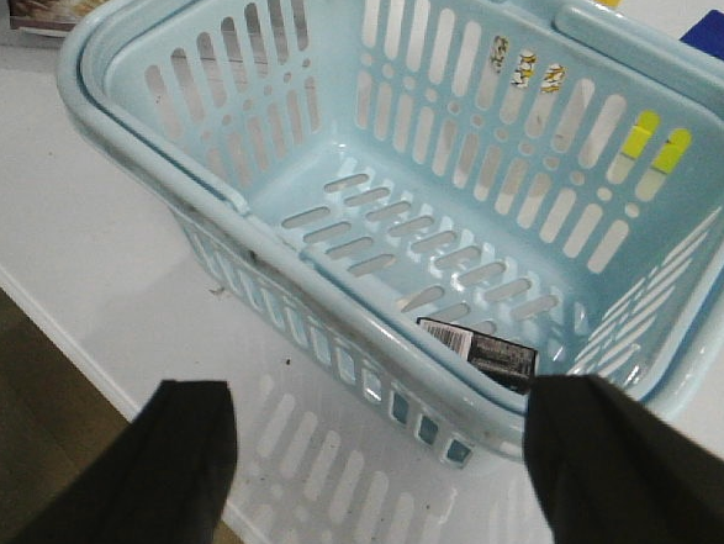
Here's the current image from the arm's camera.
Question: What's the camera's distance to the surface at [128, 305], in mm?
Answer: 428 mm.

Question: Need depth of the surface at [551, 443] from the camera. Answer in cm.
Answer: 9.7 cm.

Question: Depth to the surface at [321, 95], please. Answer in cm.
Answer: 45.7 cm.

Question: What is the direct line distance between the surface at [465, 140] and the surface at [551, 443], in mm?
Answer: 347 mm.

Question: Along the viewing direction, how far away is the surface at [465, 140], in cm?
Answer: 42.0 cm.

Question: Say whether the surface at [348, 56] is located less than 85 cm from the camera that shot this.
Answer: Yep.

